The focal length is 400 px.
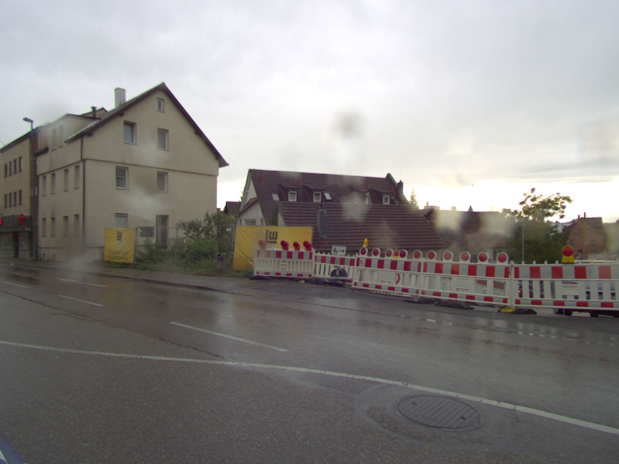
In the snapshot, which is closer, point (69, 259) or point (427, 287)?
point (427, 287)

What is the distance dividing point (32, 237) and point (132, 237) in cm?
1685

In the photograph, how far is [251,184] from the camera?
42.9 meters

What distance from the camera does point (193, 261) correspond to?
62.0 ft

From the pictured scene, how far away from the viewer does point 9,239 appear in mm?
37155

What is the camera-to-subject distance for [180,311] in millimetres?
27931

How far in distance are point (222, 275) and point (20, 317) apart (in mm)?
7662

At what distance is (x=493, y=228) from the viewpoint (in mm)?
50685

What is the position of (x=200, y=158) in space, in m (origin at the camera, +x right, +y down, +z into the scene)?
(-8.07, -5.31, 29.39)

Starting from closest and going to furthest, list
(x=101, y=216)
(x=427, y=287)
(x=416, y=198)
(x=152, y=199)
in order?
(x=427, y=287) < (x=101, y=216) < (x=152, y=199) < (x=416, y=198)

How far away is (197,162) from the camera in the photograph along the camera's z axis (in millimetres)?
29213

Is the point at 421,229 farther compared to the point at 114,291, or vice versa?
the point at 421,229

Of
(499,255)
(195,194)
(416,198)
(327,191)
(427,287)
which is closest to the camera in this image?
(427,287)

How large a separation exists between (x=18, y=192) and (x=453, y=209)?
166ft

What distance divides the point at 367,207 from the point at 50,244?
72.5ft

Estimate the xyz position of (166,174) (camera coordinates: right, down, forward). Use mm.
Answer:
(-9852, -3862, 27383)

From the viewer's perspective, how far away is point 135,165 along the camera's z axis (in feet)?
84.0

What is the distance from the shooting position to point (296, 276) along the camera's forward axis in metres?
13.7

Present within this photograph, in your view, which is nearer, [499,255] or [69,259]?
[69,259]

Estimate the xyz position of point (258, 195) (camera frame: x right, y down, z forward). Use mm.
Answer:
(-5158, -3618, 40477)

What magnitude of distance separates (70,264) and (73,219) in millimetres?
2773

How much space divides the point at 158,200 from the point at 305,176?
21228mm

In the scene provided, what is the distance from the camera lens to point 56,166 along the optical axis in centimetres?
2651
